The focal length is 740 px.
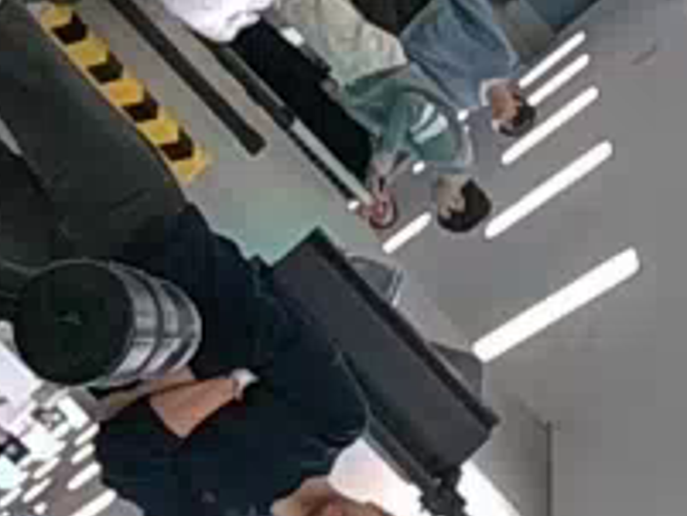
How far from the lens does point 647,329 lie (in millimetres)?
3732

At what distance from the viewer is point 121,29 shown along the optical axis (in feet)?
8.574

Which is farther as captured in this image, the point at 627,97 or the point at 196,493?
the point at 627,97

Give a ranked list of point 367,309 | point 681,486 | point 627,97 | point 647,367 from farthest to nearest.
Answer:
point 627,97 > point 647,367 > point 681,486 > point 367,309

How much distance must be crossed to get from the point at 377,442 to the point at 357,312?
341 mm

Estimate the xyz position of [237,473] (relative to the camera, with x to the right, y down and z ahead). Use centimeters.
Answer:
(-18.2, 36.6, 123.9)

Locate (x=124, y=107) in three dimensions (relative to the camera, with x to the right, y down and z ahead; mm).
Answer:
(-792, -544, 2600)

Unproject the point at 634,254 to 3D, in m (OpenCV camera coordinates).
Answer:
(1.638, -0.017, 4.541)

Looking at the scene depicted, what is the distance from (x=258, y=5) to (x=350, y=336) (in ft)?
3.983

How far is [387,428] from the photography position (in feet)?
6.566

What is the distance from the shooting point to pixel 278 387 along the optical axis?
49.58 inches

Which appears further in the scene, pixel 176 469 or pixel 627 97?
pixel 627 97

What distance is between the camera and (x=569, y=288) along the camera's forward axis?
474.3 centimetres

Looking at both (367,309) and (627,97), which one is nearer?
(367,309)

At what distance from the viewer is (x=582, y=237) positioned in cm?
534.5

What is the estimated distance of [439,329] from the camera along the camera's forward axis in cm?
318.6

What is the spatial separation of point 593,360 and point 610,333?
0.205 m

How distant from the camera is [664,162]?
5.400m

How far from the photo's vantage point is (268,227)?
273.1 cm

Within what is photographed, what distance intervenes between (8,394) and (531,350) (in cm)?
697.0

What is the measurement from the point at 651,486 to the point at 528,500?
432 mm

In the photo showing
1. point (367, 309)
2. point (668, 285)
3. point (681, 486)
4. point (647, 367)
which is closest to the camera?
point (367, 309)

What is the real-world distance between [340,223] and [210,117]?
712mm
